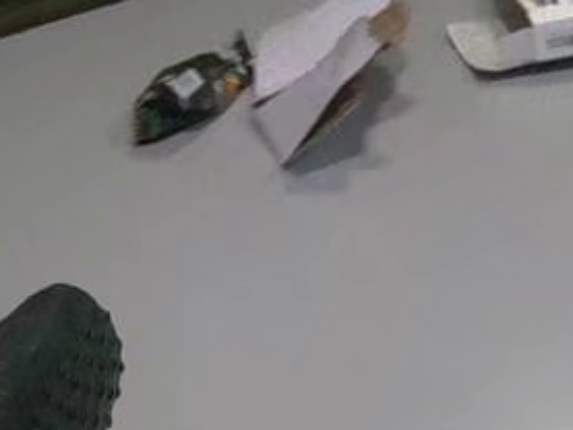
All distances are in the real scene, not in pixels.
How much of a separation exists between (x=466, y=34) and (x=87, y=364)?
0.491 metres

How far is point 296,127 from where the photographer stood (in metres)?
0.431

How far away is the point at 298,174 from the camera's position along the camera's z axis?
40.4cm

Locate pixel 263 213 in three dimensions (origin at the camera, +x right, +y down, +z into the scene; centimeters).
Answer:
(-1.0, 0.0, 37.5)

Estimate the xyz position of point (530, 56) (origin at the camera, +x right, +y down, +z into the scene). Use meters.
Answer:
(0.140, -0.090, 0.483)

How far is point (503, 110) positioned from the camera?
1.423ft

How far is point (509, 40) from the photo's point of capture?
489mm

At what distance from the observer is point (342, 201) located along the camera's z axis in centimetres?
37.3

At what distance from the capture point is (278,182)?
0.400m

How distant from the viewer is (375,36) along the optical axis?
0.414m

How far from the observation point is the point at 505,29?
0.544m

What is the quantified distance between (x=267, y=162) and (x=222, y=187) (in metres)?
0.031

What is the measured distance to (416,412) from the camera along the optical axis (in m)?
0.249

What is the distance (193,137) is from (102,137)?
0.195 feet

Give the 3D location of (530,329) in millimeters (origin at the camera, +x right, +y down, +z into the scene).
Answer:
(81, 38, 274)
